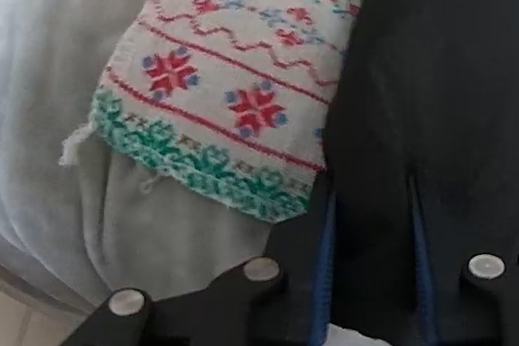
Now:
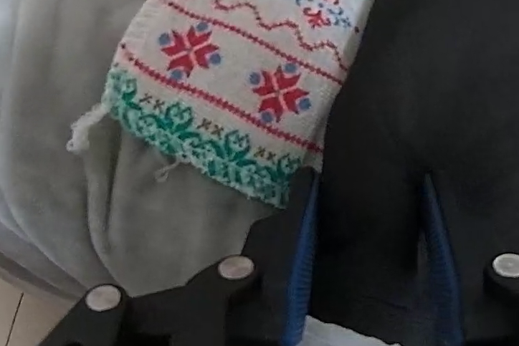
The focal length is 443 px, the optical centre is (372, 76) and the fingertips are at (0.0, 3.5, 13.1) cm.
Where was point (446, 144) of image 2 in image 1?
[424, 151]
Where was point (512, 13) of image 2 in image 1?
[486, 27]
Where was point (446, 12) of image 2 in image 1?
[418, 29]
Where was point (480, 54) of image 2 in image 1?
[452, 69]
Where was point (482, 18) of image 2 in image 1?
[455, 34]
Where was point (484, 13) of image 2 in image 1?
[457, 28]
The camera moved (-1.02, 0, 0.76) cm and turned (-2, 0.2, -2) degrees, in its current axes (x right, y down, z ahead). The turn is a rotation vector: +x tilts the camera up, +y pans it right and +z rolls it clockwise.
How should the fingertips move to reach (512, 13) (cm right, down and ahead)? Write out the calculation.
Same point in image 1: (486, 27)
Lens distortion: too large to triangulate
Estimated depth ≈ 18.3 cm
Right of the camera ≈ 6.0 cm
Down from the camera ≈ -2.7 cm
Offset = (right, down, depth) - fingertips = (6.0, -2.7, 18.3) - (0.0, 3.5, 13.1) = (6.0, -6.2, 5.2) cm
Would closing now pinch that exact spot? no
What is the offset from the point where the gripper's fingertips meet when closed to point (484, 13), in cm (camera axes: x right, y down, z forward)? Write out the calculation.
Same point in image 1: (457, 28)
Lens distortion: too large to triangulate
Estimated depth ≈ 17.3 cm
Right of the camera ≈ 4.5 cm
Down from the camera ≈ -2.6 cm
Offset = (right, down, depth) - fingertips = (4.5, -2.6, 17.3) - (0.0, 3.5, 13.1) = (4.5, -6.1, 4.2) cm
Would closing now pinch that exact spot? no
